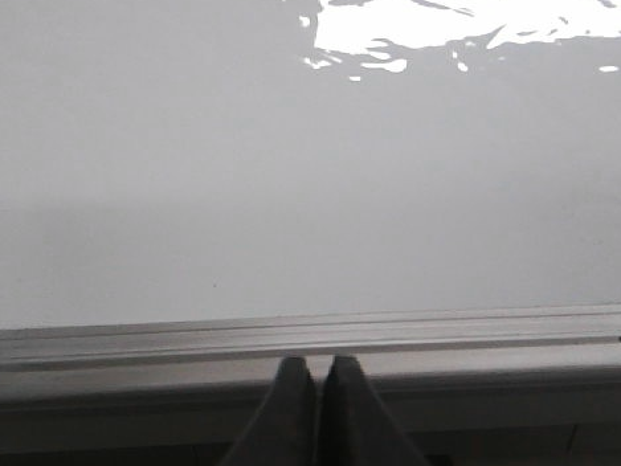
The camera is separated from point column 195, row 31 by 193 mm.
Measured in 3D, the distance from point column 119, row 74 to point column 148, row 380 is 88 mm.
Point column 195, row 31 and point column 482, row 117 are 89 mm apart.
